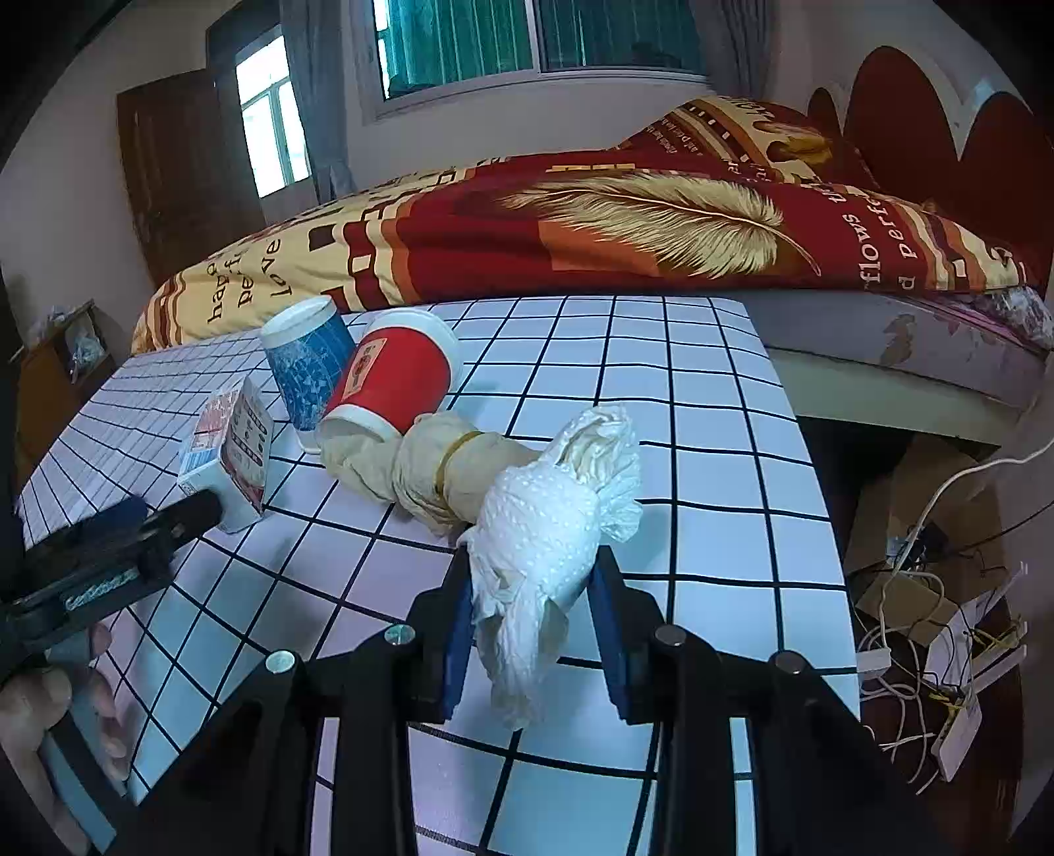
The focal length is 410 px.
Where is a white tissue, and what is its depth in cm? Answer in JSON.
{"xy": [532, 542], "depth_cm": 9.9}
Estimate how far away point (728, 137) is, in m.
0.789
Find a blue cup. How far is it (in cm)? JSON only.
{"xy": [309, 346], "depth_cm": 20.2}
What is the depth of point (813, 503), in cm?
16.3
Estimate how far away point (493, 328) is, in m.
0.329
